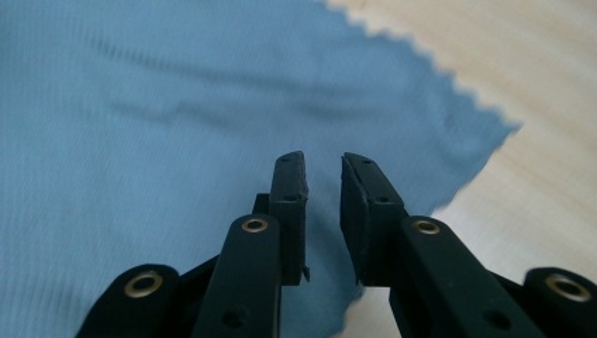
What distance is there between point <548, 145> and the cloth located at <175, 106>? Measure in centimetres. ~17.1 cm.
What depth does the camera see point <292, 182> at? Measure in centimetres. ~8.4 cm.
